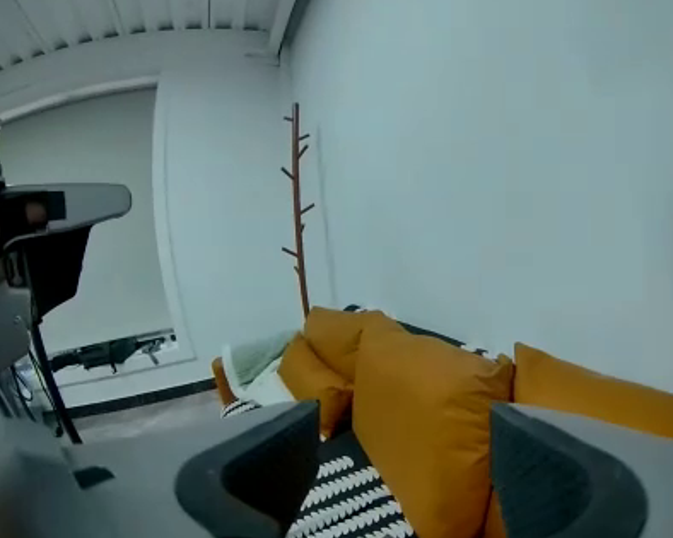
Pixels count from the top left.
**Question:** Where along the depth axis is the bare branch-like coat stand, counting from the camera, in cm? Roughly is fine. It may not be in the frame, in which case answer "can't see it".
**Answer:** Roughly 138 centimeters from the viewpoint.

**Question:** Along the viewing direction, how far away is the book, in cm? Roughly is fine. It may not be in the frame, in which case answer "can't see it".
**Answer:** can't see it

